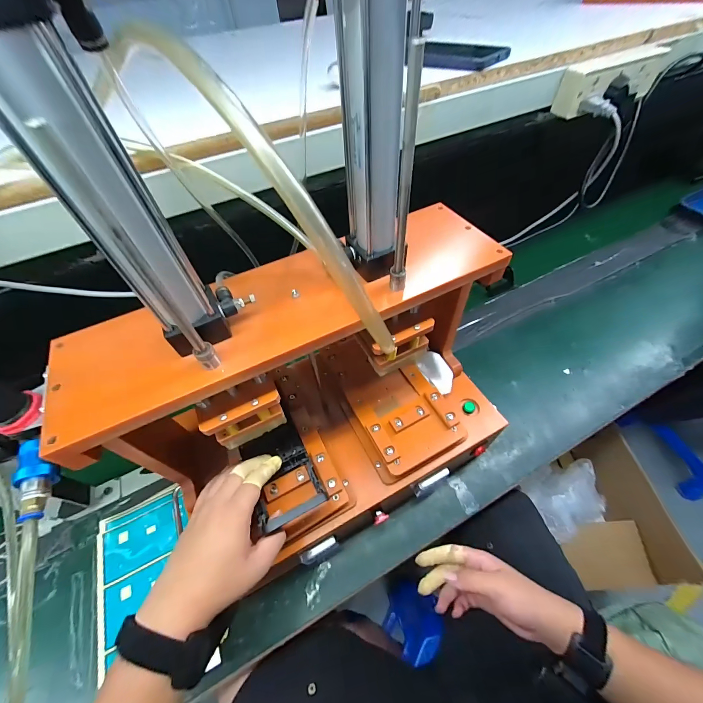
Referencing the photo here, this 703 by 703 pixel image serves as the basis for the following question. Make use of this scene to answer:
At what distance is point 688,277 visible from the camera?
761 millimetres

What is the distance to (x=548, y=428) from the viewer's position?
0.58 m

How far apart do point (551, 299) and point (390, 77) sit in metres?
0.74

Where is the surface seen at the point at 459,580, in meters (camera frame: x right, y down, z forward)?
(0.126, 0.269, 0.364)

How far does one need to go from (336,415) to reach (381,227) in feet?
1.04

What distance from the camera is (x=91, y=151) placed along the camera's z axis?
0.508 feet

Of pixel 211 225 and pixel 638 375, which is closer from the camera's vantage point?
pixel 638 375

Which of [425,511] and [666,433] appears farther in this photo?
[666,433]

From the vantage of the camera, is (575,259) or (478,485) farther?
(575,259)

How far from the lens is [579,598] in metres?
0.48

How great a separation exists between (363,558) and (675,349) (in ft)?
2.53

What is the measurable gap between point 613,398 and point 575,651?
448 mm

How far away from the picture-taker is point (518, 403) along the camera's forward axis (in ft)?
1.98

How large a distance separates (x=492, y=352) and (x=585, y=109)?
41.3cm

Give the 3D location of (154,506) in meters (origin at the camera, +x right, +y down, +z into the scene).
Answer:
(-0.317, 0.249, 0.499)

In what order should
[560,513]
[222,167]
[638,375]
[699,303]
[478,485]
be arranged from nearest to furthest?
[222,167]
[478,485]
[638,375]
[699,303]
[560,513]

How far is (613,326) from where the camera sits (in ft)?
2.40

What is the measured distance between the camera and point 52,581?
1.561ft

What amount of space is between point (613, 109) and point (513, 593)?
2.014 feet

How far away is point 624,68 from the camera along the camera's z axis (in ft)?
1.39

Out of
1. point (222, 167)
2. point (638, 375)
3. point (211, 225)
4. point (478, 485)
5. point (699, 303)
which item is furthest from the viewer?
point (211, 225)

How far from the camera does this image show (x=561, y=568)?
509 mm

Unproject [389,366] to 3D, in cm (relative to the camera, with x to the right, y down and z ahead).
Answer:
(4.3, 1.7, 34.7)
